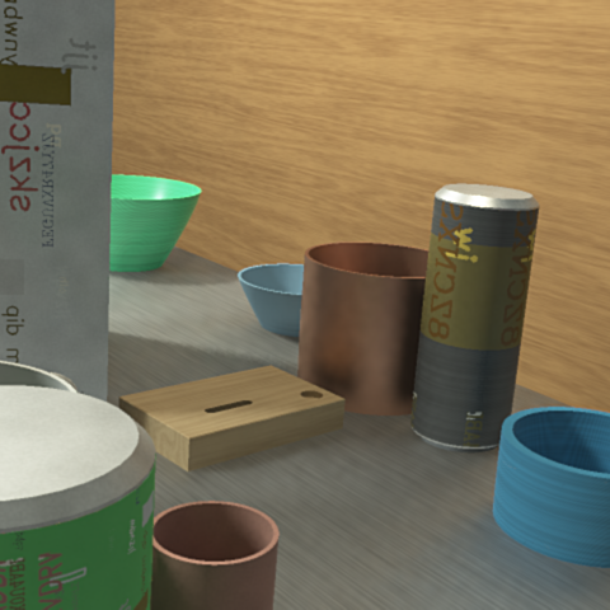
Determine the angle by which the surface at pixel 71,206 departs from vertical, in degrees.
about 0 degrees
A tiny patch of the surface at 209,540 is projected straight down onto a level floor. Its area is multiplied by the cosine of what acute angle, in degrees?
about 90 degrees
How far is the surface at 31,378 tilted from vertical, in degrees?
about 0 degrees
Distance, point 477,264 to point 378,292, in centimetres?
about 7 cm
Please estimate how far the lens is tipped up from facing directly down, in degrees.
about 75 degrees
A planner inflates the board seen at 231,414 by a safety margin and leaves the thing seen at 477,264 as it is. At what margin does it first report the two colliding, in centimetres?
about 4 cm
